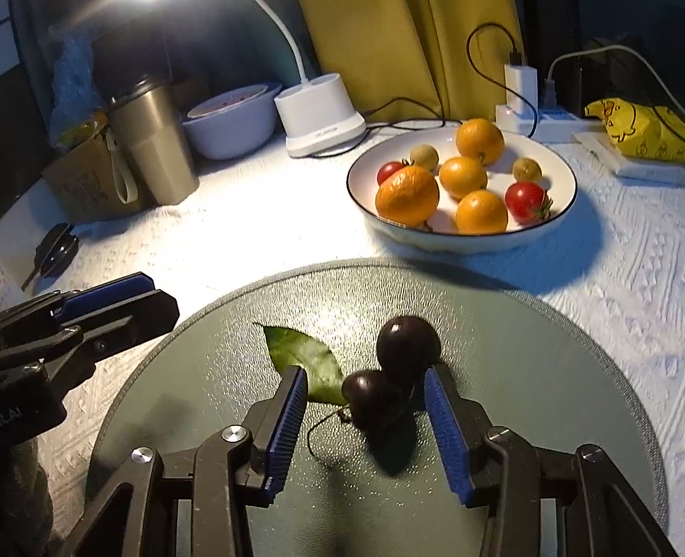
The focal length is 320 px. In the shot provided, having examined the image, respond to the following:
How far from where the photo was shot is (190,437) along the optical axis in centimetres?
14.5

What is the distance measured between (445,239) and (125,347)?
0.17m

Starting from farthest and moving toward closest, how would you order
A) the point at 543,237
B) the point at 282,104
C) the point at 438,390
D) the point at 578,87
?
the point at 282,104 > the point at 578,87 > the point at 543,237 > the point at 438,390

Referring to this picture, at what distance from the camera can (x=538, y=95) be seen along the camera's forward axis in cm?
30.2

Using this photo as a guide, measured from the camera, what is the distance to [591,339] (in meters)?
0.13

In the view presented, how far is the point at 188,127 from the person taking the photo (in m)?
0.34

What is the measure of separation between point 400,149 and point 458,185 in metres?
0.09

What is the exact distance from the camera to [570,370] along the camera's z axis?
4.76 inches

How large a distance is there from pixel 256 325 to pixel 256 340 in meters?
0.01

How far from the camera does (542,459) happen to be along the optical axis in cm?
6.2

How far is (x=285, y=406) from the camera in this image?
8.9 centimetres

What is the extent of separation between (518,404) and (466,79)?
37.8 centimetres

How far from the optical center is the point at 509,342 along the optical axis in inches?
5.60

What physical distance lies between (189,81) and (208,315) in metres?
0.43

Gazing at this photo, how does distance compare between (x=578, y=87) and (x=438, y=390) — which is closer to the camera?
(x=438, y=390)

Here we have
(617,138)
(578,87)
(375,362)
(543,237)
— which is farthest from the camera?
(578,87)

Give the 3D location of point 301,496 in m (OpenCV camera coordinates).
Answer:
(-0.019, 0.093, 0.115)

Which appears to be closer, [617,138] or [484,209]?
[484,209]

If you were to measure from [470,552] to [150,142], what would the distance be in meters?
0.43

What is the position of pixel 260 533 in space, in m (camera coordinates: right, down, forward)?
(-0.038, 0.109, 0.104)

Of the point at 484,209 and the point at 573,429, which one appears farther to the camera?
the point at 484,209

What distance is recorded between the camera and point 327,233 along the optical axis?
246 millimetres

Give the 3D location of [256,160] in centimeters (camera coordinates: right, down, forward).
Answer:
(-11.6, -15.8, 40.0)
